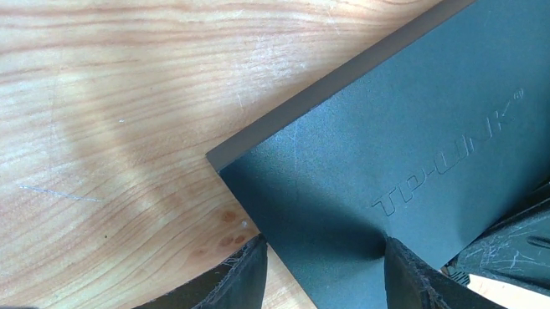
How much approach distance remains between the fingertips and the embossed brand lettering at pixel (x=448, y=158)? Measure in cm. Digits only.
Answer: 2.9
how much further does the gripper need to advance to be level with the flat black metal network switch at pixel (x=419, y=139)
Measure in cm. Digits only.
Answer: 2.7
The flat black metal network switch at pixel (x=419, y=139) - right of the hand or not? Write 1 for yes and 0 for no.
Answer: 1
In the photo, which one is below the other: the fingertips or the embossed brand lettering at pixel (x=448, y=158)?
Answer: the fingertips
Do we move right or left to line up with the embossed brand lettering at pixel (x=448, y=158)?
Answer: right
